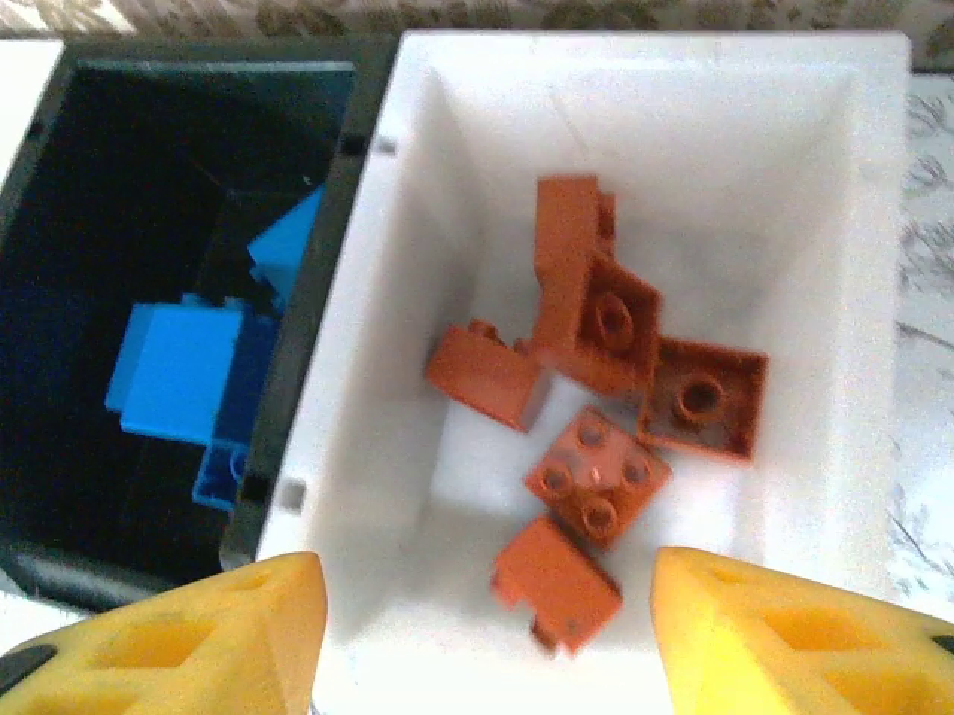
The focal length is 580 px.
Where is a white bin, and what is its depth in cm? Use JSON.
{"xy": [747, 149], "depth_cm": 15.1}
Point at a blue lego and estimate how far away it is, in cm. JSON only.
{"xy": [276, 252], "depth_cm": 20.0}
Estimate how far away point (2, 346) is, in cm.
17.5
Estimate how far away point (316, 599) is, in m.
0.090
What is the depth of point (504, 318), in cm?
21.0
